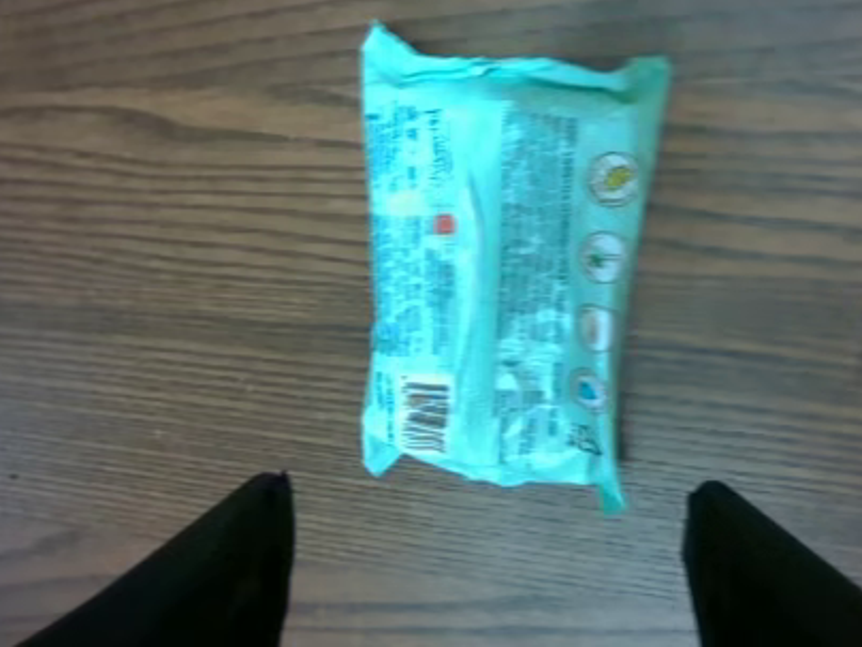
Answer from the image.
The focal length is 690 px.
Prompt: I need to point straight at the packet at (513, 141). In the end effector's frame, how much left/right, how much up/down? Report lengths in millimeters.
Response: 4 to the right, then 27 up

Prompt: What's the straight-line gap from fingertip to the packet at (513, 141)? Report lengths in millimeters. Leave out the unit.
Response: 97

